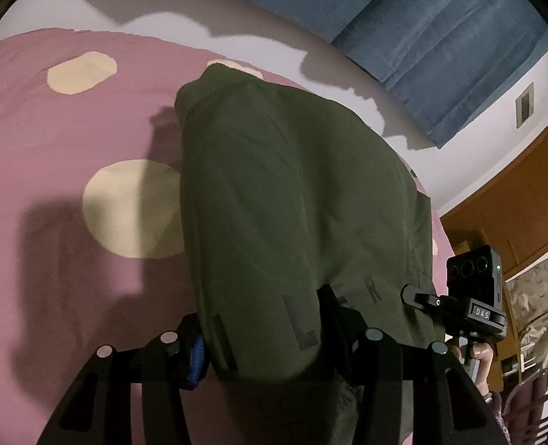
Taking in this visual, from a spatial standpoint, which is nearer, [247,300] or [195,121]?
[247,300]

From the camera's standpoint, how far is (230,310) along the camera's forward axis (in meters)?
0.078

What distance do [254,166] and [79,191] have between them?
5.33 inches

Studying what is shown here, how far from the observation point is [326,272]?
0.117 m

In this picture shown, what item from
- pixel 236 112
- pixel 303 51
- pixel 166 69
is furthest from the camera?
pixel 303 51

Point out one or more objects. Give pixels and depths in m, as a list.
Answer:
- dark olive-green cotton garment (291, 214): 0.102 m

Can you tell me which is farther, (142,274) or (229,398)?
(142,274)

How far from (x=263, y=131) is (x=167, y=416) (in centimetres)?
12.8

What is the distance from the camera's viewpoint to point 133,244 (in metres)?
0.134

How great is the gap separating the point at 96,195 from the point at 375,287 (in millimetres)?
200

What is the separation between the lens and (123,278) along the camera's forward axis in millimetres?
119

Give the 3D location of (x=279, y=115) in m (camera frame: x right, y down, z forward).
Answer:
(0.004, -0.068, 0.135)

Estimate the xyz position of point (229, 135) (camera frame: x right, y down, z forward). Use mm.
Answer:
(-22, -43, 108)

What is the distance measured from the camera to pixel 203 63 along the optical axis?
0.304 metres

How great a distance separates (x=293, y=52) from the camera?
532mm

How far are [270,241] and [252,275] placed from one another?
16 mm

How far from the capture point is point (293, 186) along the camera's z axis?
0.113m

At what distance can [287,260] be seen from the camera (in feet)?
0.296
